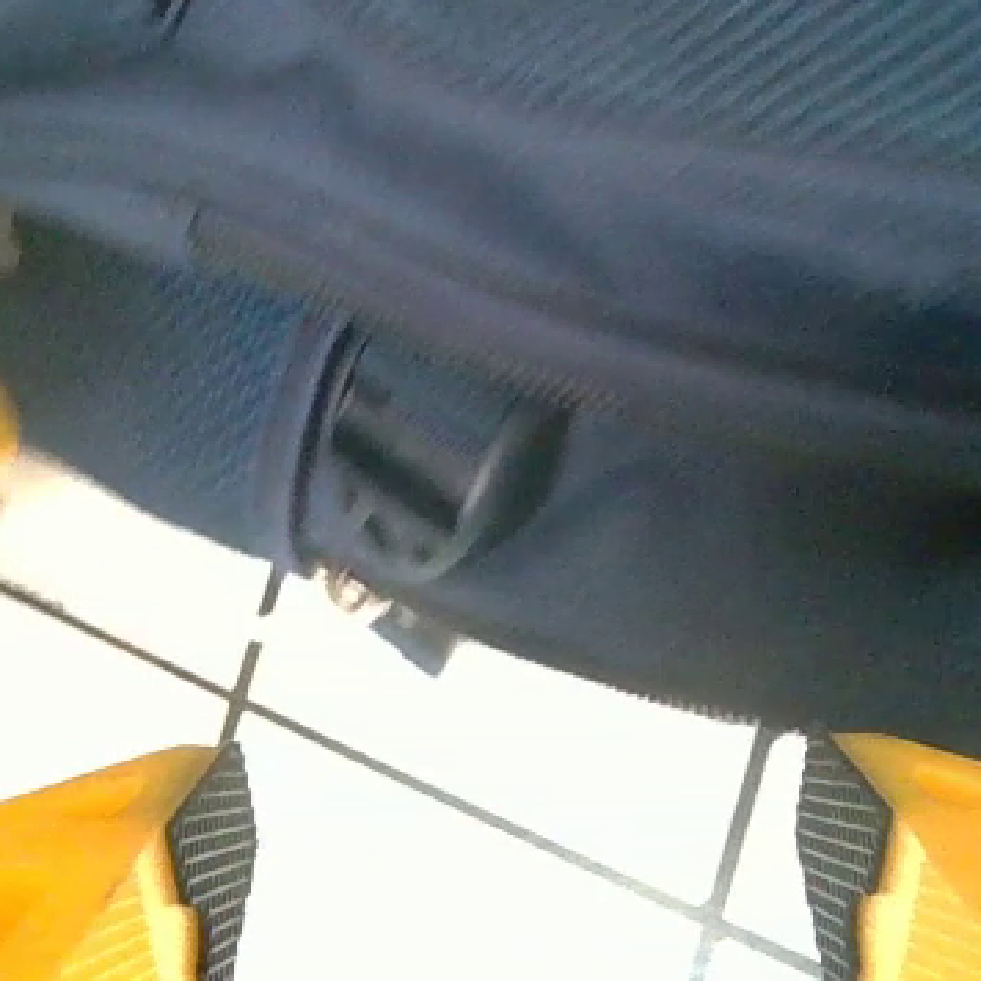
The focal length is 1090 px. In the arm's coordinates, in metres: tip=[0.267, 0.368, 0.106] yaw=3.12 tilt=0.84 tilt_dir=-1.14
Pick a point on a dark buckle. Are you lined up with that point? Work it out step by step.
Dark buckle: at (420, 469)
Where the gripper would land if lowered straight down: (773, 752)
Gap right in the picture ≈ -0.032 m
Gap up in the picture ≈ 0.038 m
Picture right, in the arm's axes = (cos(yaw), sin(yaw)) = (cos(3.12), sin(3.12)) = (-1.000, 0.022)
Picture up, in the arm's axes = (-sin(yaw), cos(yaw)) = (-0.022, -1.000)
Move = gap right · picture right + gap up · picture up = -0.032 · (-1.000, 0.022) + 0.038 · (-0.022, -1.000) = (0.031, -0.039) m
New position = tip + move = (0.267, 0.368) + (0.031, -0.039) = (0.298, 0.329) m
Length of the move = √(0.031² + (-0.039)²) = 0.050 m
Lined up (within 0.02 m)? 0.050 ≥ 0.02, so no
